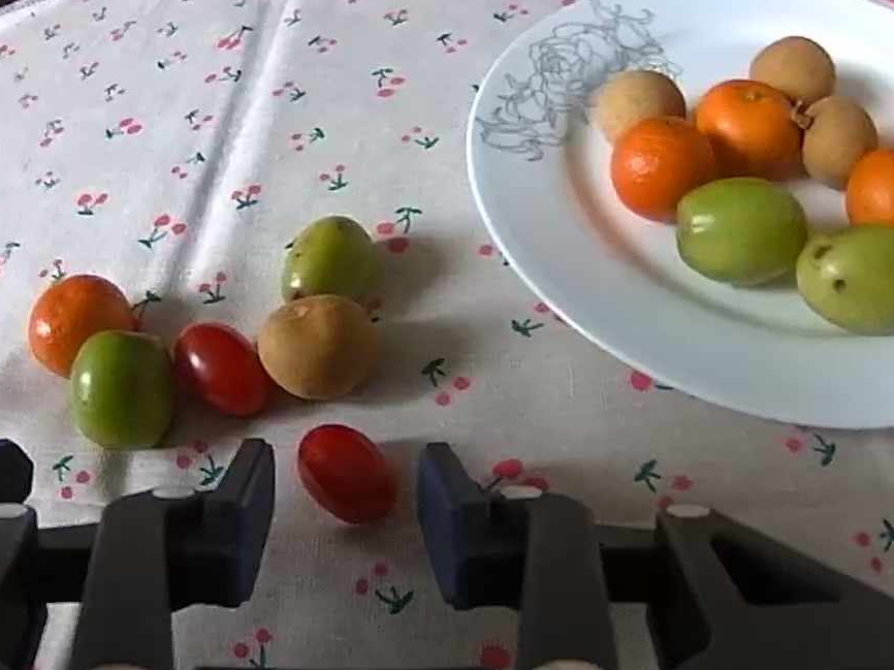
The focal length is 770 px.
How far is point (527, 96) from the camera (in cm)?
24.1
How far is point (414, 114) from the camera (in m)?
0.27
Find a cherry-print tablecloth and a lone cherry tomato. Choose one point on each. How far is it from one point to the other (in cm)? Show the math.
Cherry-print tablecloth: at (167, 81), depth: about 32.6 cm
Lone cherry tomato: at (348, 473), depth: about 16.6 cm
Offset across the image: about 15.2 cm
Depth offset = 32.6 - 16.6 = 16.0 cm
Total distance = sqrt(offset across the image^2 + depth offset^2) = sqrt(15.2^2 + 16.0^2) = 22.1 cm
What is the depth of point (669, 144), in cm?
18.8
